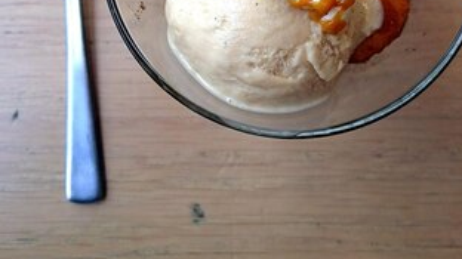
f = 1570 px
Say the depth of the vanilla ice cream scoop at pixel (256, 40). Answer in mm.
505 mm.

